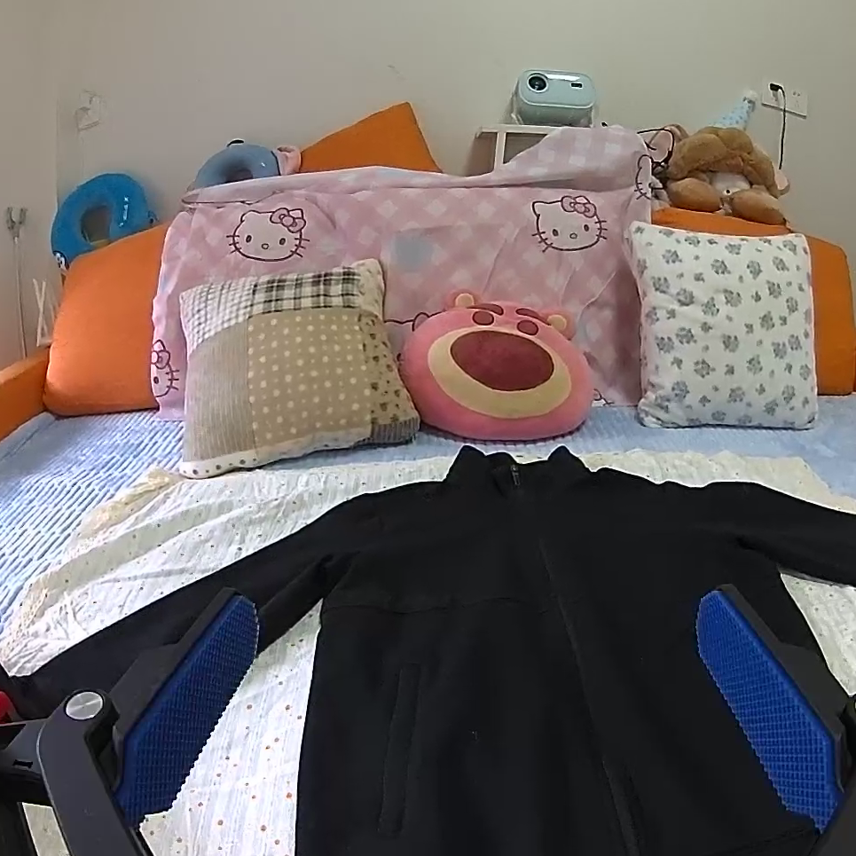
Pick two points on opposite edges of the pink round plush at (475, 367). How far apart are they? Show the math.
Real size ≈ 34.0 cm
Edge pixels: (403, 351), (592, 393)
Size in pixels = sqrt((592 - 403)^2 + (393 - 351)^2) = 194 px
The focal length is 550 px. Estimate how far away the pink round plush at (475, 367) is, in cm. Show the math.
Depth = focal length * real size / size in pixels = 550 * 34.0 / 194 = 96.4 cm
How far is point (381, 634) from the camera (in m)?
0.476
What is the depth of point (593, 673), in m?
0.434
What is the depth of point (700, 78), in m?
1.129
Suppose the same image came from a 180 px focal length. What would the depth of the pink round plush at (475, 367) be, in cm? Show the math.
Depth = focal length * real size / size in pixels = 180 * 34.0 / 194 = 31.5 cm
